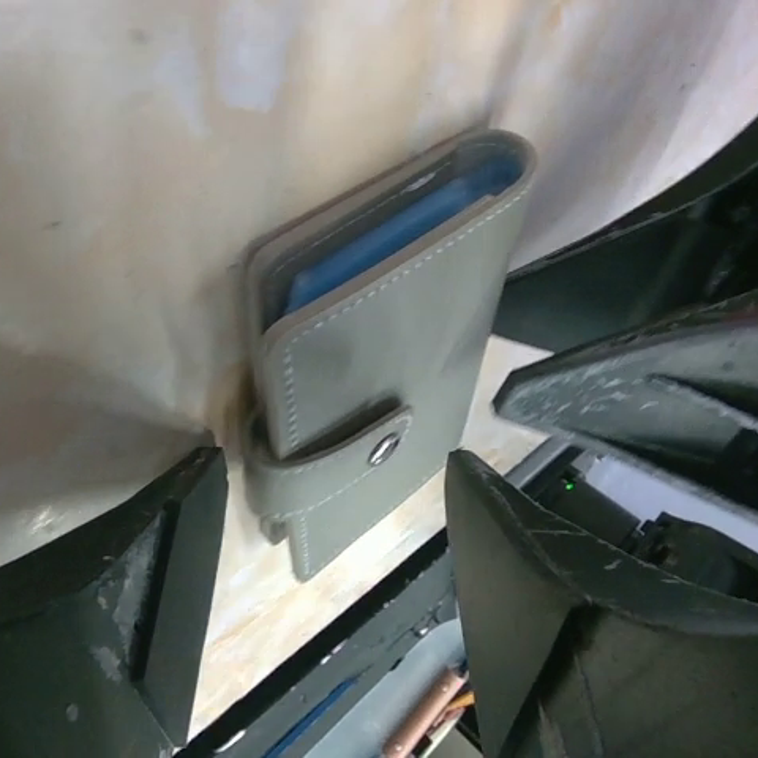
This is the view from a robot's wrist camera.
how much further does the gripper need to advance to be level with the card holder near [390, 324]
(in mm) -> ~17 mm
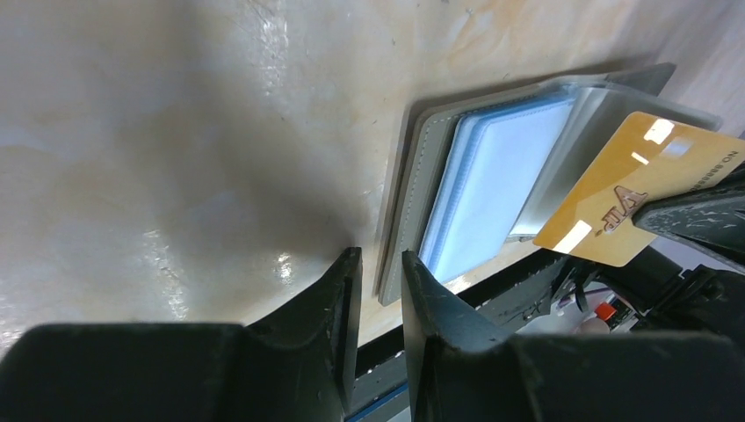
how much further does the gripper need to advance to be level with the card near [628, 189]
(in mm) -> ~39 mm
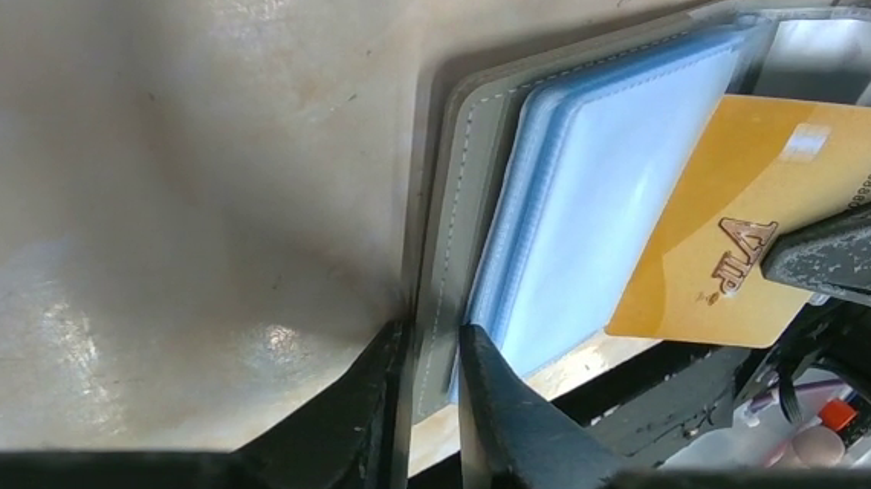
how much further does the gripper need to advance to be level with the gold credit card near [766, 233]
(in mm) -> ~34 mm
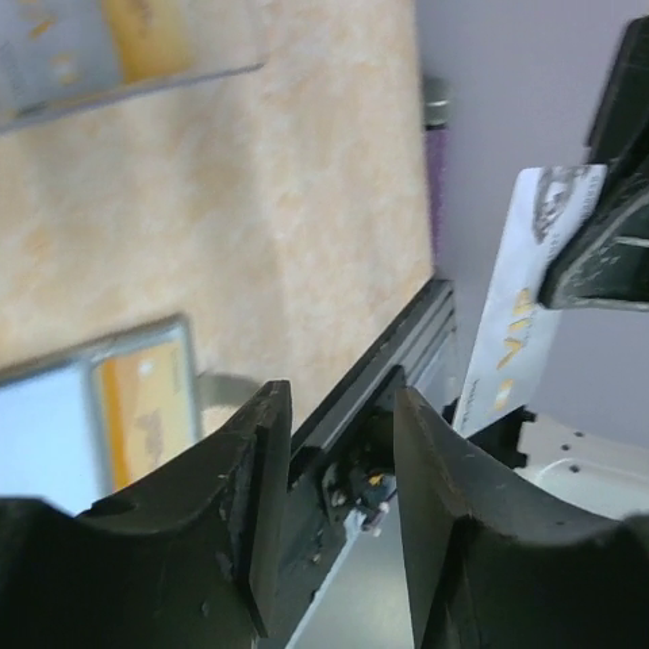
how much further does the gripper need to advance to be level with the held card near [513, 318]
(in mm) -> ~33 mm
